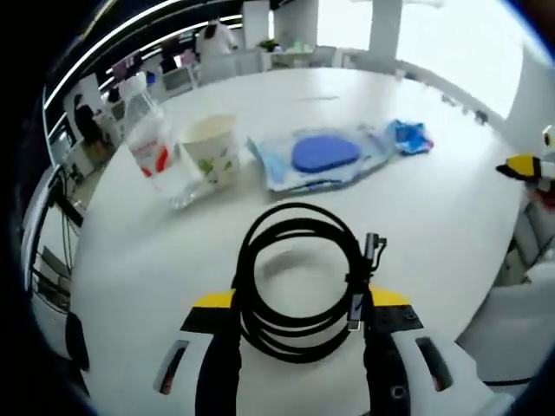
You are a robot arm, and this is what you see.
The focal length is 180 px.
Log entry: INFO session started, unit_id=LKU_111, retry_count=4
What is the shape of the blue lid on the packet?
The blue lid is oval.

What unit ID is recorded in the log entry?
The unit ID recorded in the log entry is LKU_111.

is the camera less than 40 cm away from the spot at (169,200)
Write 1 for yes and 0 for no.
1

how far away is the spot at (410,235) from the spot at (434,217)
about 6.1 cm

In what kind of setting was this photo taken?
The photo was taken indoors, in what appears to be a bright office.

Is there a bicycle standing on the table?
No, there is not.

